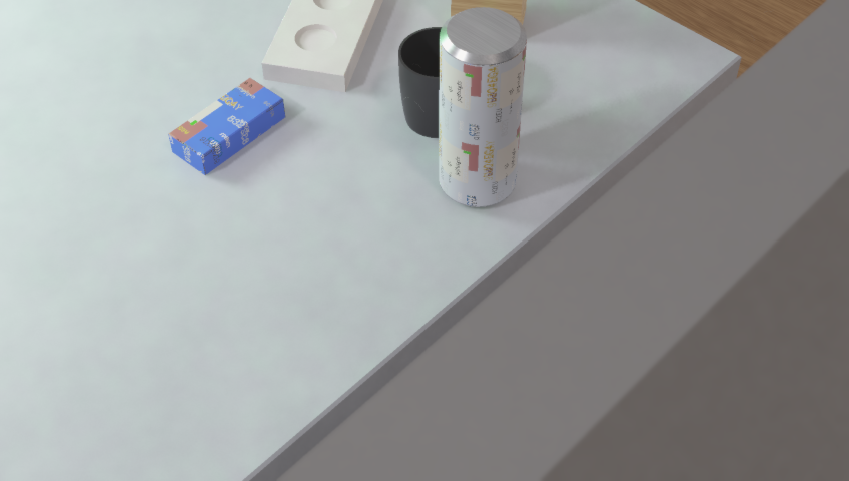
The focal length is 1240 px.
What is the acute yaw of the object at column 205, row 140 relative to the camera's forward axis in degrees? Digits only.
42

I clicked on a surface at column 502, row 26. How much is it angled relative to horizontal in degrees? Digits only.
0

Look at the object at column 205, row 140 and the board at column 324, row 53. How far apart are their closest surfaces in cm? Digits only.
2.0

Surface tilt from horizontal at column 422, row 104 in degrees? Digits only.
88

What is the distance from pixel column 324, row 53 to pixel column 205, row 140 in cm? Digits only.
12.2

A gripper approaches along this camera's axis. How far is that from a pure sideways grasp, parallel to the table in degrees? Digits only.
49

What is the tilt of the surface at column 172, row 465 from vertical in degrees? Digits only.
90

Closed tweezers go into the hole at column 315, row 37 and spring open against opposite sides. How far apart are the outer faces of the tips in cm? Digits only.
3.2

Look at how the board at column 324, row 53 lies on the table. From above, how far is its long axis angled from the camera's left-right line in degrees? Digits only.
77

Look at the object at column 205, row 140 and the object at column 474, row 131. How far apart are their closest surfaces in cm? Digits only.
12.5

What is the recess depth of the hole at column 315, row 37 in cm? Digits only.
0.5

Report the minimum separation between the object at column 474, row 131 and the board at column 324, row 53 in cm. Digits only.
10.5

